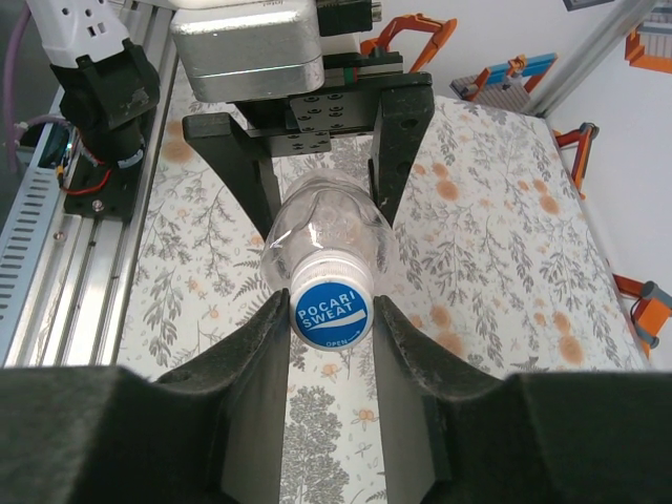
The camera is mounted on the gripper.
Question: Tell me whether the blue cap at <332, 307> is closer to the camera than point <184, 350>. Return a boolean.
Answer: True

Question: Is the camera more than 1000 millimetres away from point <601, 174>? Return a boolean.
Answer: False

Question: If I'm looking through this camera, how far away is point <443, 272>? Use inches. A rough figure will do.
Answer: 23 inches

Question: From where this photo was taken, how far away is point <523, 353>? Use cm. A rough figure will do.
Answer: 55 centimetres

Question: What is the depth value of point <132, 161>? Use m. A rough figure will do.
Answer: 0.50 metres

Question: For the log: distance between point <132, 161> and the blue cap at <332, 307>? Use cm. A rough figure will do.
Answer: 46 centimetres

